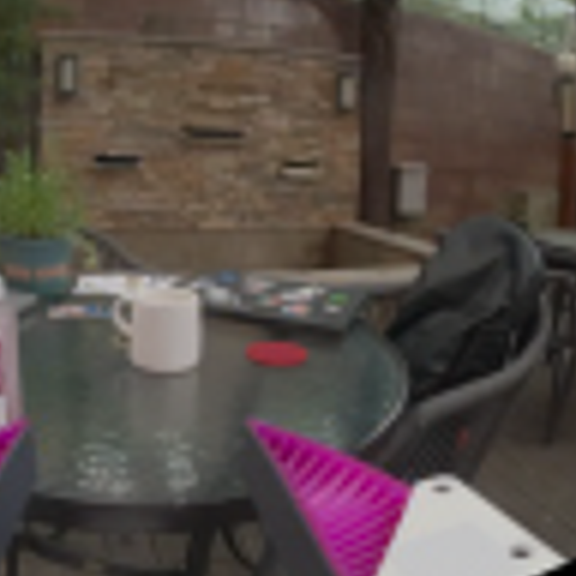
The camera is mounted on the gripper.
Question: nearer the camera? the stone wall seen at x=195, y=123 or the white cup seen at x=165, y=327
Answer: white cup

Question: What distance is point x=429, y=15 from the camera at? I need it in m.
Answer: 4.16

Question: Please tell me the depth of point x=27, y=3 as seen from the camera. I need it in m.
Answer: 2.69

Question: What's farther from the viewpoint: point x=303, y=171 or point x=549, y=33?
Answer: point x=549, y=33

